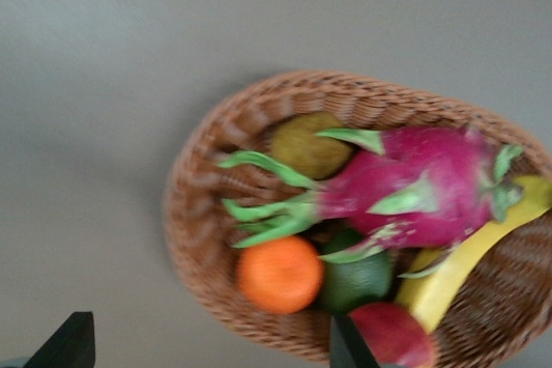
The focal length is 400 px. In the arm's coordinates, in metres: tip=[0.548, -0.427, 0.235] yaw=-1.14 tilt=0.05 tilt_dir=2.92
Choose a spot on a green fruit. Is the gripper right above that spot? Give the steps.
Green fruit: at (316, 157)
Spot straight below the gripper: (234, 223)
Gap right in the image ~ 0.070 m
Gap up in the image ~ 0.064 m
Image right, in the arm's axes = (cos(yaw), sin(yaw)) = (cos(-1.14), sin(-1.14)) = (0.418, -0.909)
Image up, in the arm's axes = (-sin(yaw), cos(yaw)) = (0.909, 0.418)
Move = gap right * image right + gap up * image up = 0.070 * (0.418, -0.909) + 0.064 * (0.909, 0.418) = (0.087, -0.037) m
New position = tip + move = (0.548, -0.427) + (0.087, -0.037) = (0.635, -0.464) m
Length of the move = sqrt(0.087**2 + (-0.037)**2) = 0.095 m
Lined up (within 0.02 m)? 0.095 >= 0.02, so no
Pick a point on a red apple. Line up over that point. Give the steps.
Red apple: at (397, 340)
Spot straight below the gripper: (234, 223)
Gap right in the image ~ 0.122 m
Gap up in the image ~ -0.069 m
Image right, in the arm's axes = (cos(yaw), sin(yaw)) = (cos(-1.14), sin(-1.14)) = (0.418, -0.909)
Image up, in the arm's axes = (-sin(yaw), cos(yaw)) = (0.909, 0.418)
Move = gap right * image right + gap up * image up = 0.122 * (0.418, -0.909) + (-0.069) * (0.909, 0.418) = (-0.012, -0.140) m
New position = tip + move = (0.548, -0.427) + (-0.012, -0.140) = (0.536, -0.567) m
Length of the move = sqrt((-0.012)**2 + (-0.140)**2) = 0.141 m
Already lined up (within 0.02 m)? 0.141 >= 0.02, so no
